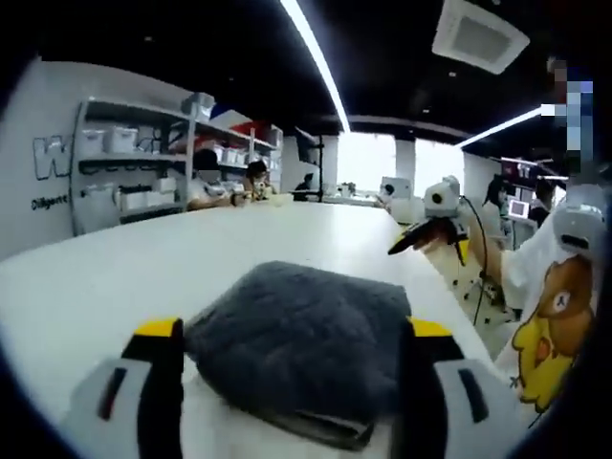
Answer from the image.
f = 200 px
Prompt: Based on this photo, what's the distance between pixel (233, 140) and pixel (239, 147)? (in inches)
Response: 21.0 inches.

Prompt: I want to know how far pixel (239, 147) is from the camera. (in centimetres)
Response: 399.8 centimetres.

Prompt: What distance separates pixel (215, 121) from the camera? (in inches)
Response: 129.5 inches.

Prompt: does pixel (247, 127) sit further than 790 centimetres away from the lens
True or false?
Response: False.

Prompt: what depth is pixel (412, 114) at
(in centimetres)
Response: 379.4 centimetres.

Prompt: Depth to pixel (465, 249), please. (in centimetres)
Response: 23.5 centimetres.

